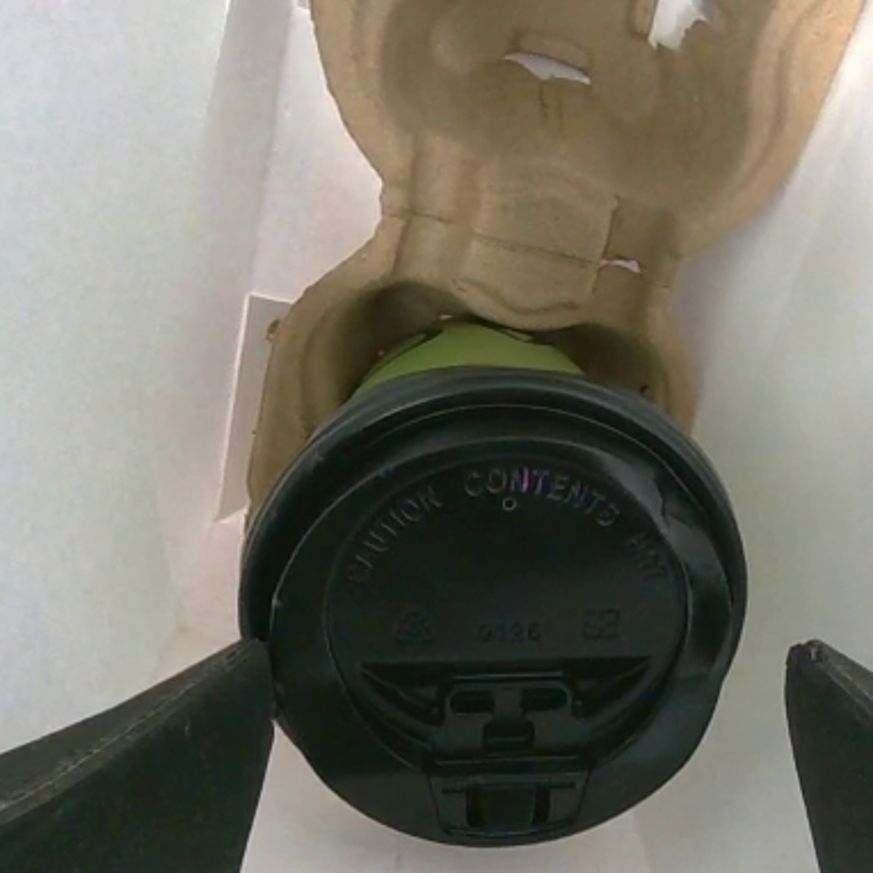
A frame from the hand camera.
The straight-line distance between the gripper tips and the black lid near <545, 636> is 0.5 centimeters.
